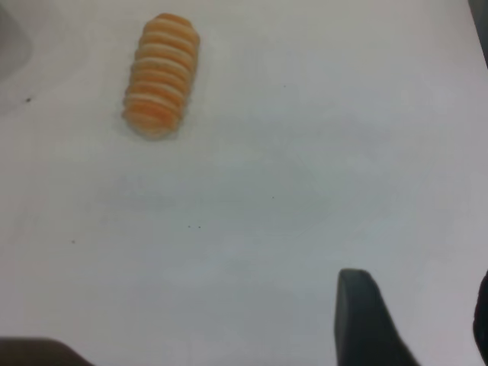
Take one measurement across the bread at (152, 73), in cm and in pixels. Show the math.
Physical size ≈ 6.4 cm
Endpoints: (131, 69), (193, 83)
Apparent size = √((193 - 131)² + (83 - 69)²) = 64 px
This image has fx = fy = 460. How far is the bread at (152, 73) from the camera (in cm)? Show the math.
Depth = focal length × physical size / apparent size = 460 × 6.4 / 64 = 46.0 cm
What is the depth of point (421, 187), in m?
0.47
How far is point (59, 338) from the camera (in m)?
0.40
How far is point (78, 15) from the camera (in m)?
0.55
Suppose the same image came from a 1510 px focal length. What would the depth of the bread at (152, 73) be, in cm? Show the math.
Depth = focal length × physical size / apparent size = 1510 × 6.4 / 64 = 151.0 cm
